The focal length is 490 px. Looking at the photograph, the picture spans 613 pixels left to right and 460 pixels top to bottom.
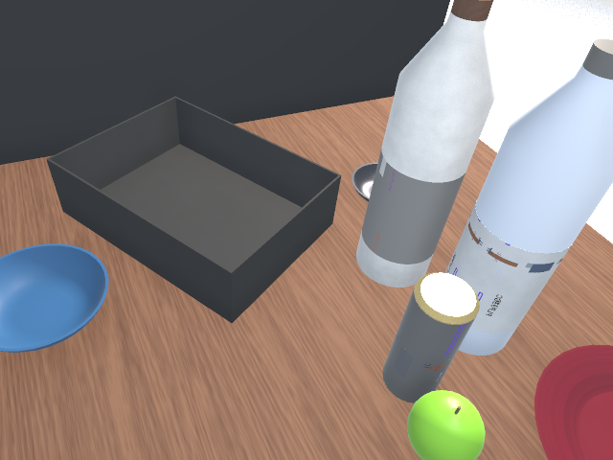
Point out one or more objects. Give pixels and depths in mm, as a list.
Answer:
- bin (197, 201): 643 mm
- can (429, 334): 392 mm
- bowl (48, 295): 511 mm
- bottle (427, 147): 442 mm

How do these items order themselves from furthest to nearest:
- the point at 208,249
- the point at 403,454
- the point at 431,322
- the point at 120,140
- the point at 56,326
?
the point at 120,140, the point at 208,249, the point at 56,326, the point at 403,454, the point at 431,322

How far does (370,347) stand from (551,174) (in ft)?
0.81

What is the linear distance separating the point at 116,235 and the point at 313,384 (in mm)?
279

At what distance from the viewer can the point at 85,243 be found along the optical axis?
57.4 cm

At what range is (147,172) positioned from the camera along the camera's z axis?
2.217 feet

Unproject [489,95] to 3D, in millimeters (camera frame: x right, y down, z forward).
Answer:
(158, -116, 423)

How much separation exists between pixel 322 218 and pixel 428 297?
0.768ft

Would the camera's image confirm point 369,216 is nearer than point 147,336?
No

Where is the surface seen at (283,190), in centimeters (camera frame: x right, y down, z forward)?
(-3.0, -5.3, 65.6)

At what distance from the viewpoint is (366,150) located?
2.539 feet

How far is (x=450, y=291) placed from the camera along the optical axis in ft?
1.30

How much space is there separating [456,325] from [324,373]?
0.16 m

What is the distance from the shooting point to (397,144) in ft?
1.51

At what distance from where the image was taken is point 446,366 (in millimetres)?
429

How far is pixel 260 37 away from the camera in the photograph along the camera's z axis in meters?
0.72

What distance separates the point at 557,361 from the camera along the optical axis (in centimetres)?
49.8

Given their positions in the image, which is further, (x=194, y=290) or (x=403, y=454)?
(x=194, y=290)
